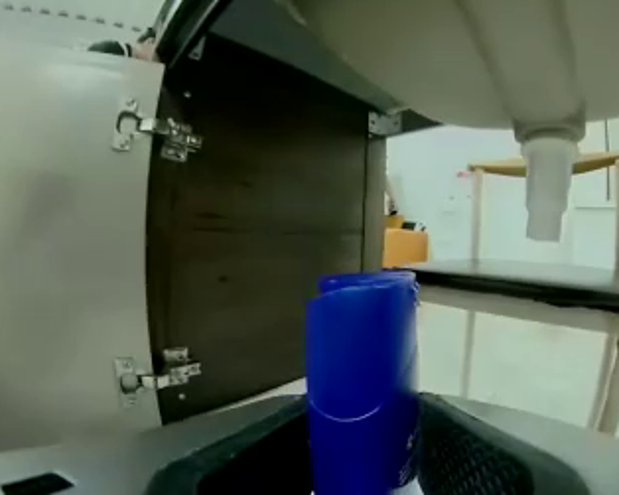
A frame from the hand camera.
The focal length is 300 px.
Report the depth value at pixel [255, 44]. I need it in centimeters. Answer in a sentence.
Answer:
The depth of pixel [255, 44] is 39.3 cm.
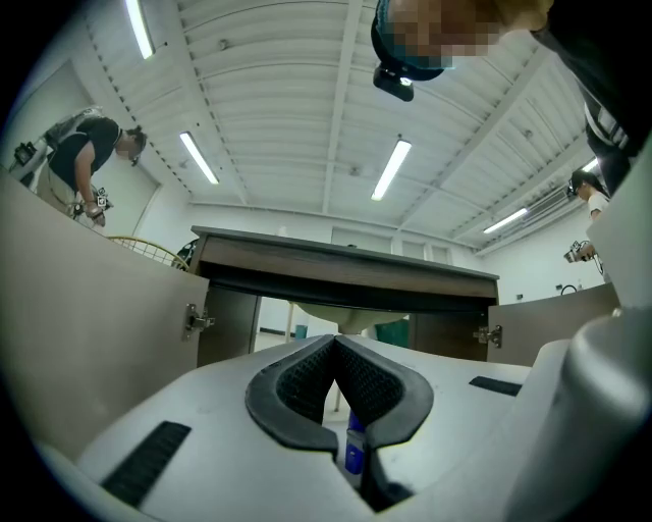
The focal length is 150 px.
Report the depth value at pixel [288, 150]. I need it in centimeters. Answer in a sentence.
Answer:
The depth of pixel [288, 150] is 211.1 cm.
